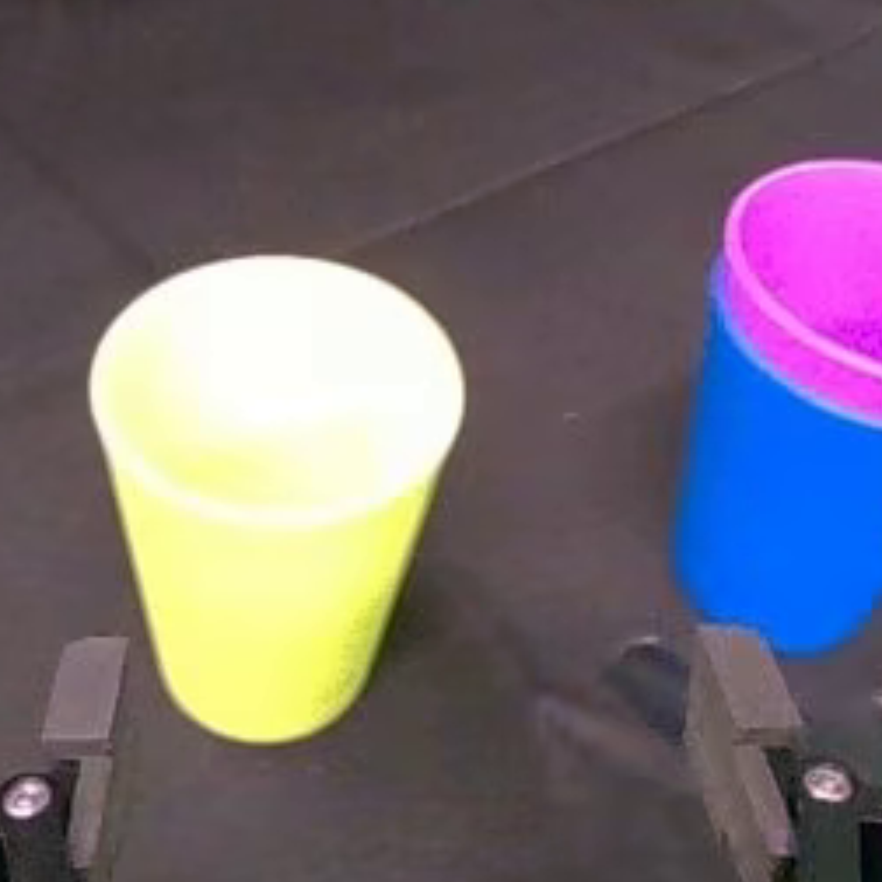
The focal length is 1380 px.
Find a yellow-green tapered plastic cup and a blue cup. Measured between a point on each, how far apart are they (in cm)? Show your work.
Yellow-green tapered plastic cup: at (278, 393), depth ≈ 26.9 cm
Blue cup: at (813, 505), depth ≈ 26.0 cm
Difference across the image ≈ 10.3 cm
Depth difference = 26.9 - 26.0 = 0.9 cm
Distance = √(difference across the image² + depth difference²) = √(10.3² + 0.9²) = 10.3 cm
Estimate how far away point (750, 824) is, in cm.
15.4
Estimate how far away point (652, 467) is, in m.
0.338
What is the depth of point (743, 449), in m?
0.266
